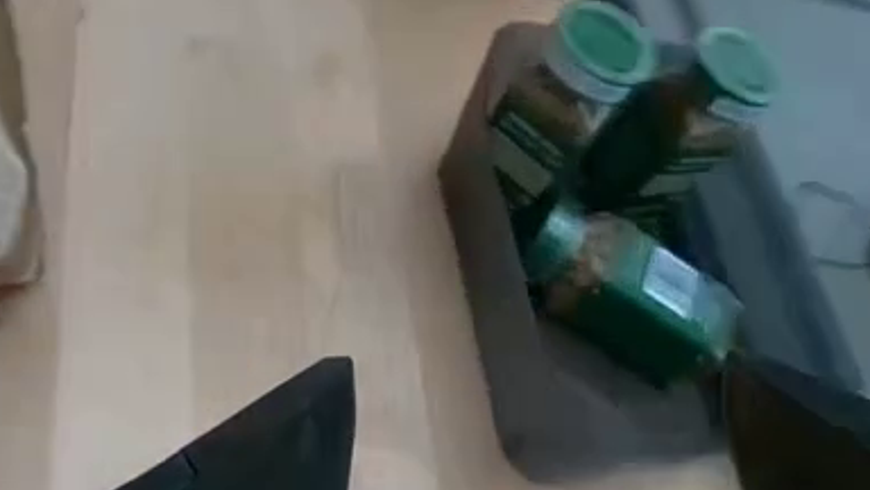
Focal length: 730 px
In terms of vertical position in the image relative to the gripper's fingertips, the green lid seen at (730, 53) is further up.
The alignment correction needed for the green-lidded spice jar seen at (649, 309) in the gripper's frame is 0.073 metres to the right and 0.079 metres down.
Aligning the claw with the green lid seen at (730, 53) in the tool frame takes 0.110 metres to the right and 0.028 metres up.
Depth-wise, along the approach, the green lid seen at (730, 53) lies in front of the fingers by 0.239 metres.
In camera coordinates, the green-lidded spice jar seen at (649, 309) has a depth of 0.325 metres.
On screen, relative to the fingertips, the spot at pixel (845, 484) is lower.
